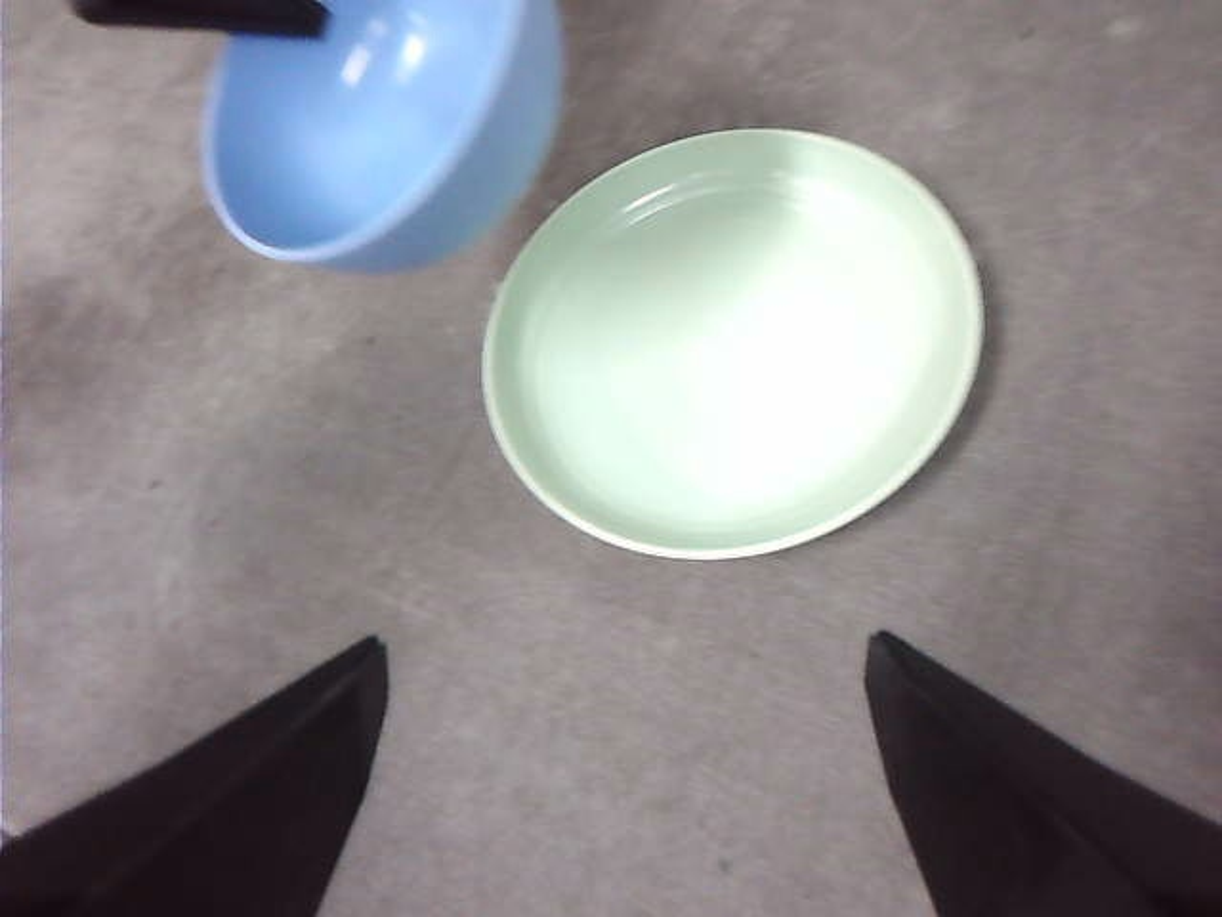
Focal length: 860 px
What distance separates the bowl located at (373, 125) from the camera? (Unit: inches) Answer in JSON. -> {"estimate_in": 13.2}
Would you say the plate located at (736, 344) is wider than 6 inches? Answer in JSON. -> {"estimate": true}
